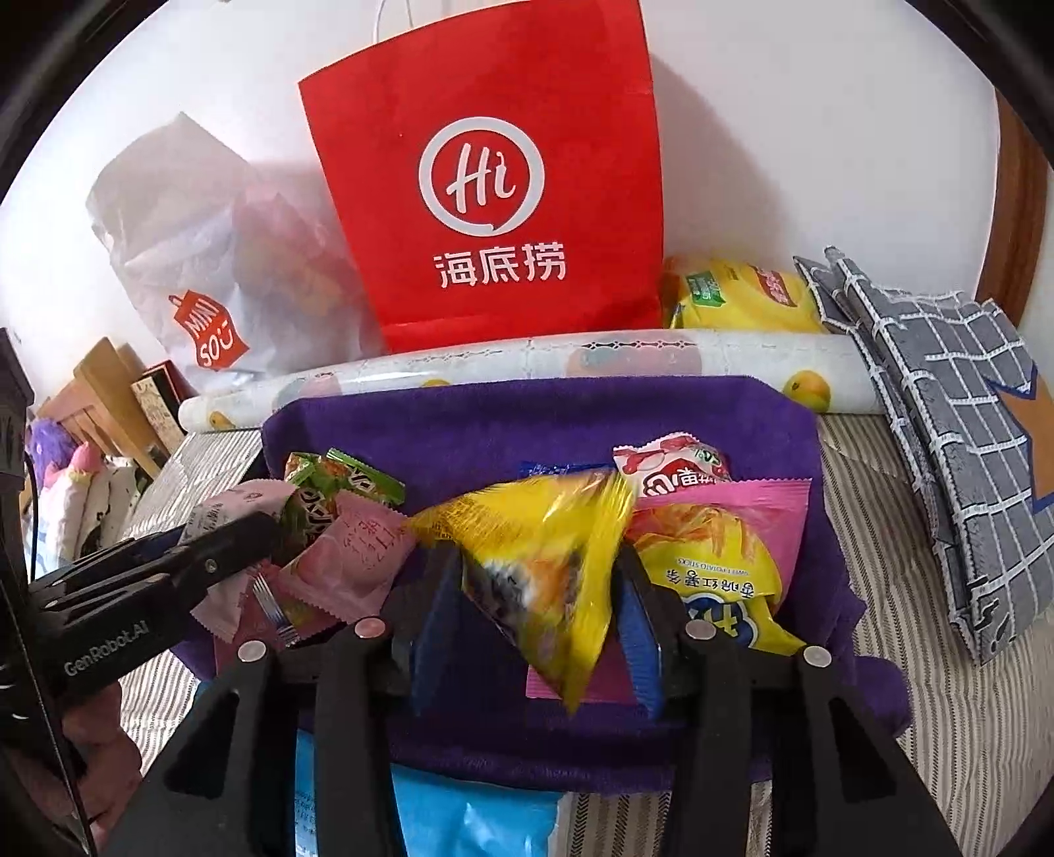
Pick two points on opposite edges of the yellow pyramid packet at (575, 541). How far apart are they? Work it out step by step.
Physical size ≈ 5.3 cm
Opposite edges: (490, 617), (632, 493)
Size in the image = sqrt((632 - 490)^2 + (617 - 493)^2) = 189 px
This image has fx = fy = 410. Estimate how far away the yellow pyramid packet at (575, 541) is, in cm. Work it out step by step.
Distance = focal length * physical size / size in the image = 410 * 5.3 / 189 = 11.5 cm
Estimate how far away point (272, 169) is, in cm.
25.2
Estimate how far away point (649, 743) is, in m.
0.12
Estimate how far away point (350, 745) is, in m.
0.04
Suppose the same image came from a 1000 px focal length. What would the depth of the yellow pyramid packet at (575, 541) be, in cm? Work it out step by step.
Distance = focal length * physical size / size in the image = 1000 * 5.3 / 189 = 28.0 cm
